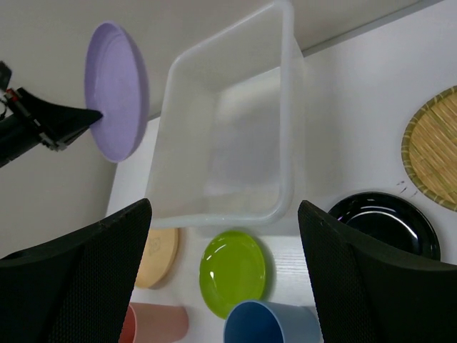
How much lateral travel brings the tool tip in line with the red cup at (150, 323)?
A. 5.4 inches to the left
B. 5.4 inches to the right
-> A
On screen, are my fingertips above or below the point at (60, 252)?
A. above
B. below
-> A
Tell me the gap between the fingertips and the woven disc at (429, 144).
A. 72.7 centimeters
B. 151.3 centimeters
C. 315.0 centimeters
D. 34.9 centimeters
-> D
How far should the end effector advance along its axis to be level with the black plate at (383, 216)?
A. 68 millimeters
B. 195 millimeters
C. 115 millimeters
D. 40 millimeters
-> C
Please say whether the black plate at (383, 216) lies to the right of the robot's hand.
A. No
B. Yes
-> B
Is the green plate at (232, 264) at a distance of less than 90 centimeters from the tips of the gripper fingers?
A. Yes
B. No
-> A
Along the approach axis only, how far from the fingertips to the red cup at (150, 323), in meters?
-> 0.021 meters
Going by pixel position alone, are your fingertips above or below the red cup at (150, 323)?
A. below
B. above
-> B
